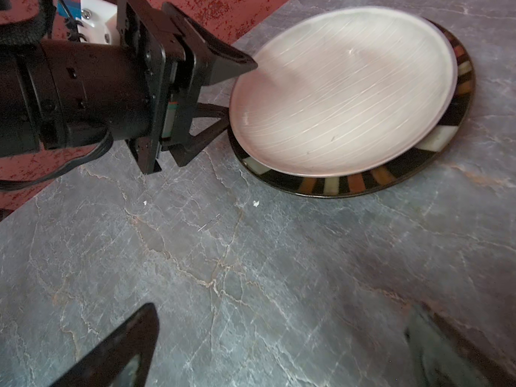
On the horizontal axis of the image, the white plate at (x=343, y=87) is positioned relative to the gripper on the right.
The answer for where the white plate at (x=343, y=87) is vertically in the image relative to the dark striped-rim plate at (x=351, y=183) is up.
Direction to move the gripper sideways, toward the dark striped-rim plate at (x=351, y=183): right.
